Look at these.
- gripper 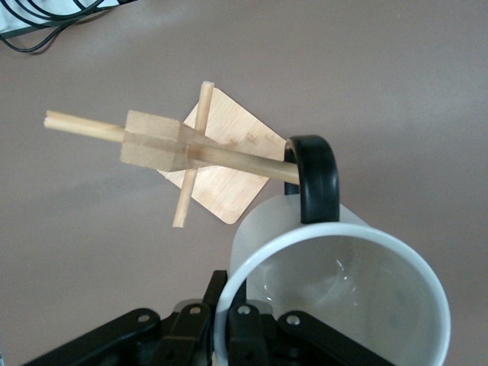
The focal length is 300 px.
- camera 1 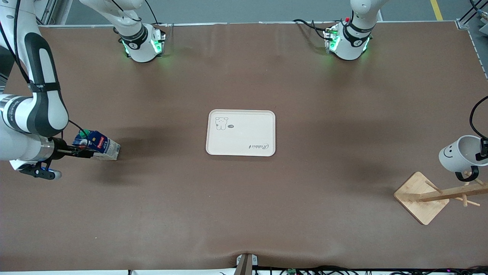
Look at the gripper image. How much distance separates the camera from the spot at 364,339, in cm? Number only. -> 16.7
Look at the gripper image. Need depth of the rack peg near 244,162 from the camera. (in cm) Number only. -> 16.2
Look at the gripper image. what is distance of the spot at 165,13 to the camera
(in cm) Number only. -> 46.4
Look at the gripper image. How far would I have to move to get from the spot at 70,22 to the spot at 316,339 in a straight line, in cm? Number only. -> 56.7
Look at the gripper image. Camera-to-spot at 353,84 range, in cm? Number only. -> 46.6
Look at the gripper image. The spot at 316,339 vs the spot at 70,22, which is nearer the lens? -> spot at 316,339
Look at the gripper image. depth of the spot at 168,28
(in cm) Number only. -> 46.6
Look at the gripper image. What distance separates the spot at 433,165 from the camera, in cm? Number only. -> 47.3
